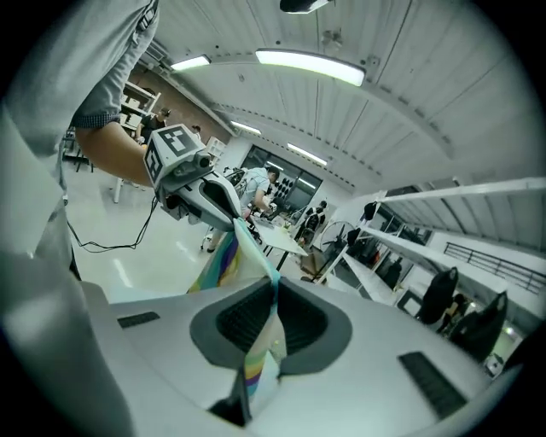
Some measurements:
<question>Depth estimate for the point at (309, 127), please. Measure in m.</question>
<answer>2.54</answer>
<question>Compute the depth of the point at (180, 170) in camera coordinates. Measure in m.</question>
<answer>0.17</answer>
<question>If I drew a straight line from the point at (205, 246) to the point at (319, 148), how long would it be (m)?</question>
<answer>3.18</answer>
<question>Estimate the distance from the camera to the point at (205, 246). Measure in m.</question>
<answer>1.79</answer>
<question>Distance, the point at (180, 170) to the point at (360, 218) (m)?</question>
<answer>5.24</answer>
